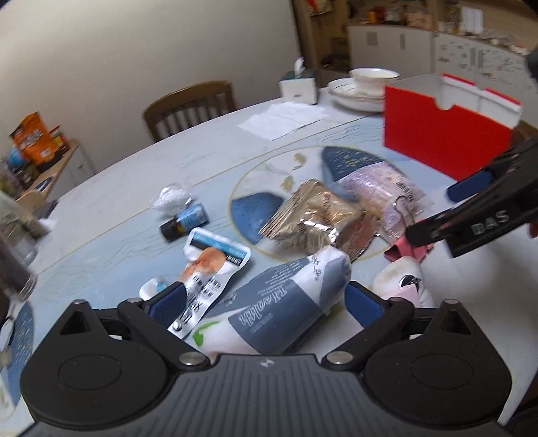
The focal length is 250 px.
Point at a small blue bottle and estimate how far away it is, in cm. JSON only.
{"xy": [187, 220], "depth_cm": 30.1}
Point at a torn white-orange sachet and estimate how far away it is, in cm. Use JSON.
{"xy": [208, 266], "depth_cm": 25.0}
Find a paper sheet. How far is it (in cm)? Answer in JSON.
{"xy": [284, 118], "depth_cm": 53.6}
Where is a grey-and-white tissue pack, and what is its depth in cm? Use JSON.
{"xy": [279, 303], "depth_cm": 14.1}
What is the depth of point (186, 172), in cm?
43.9
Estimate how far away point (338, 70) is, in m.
2.52
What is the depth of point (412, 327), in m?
0.08
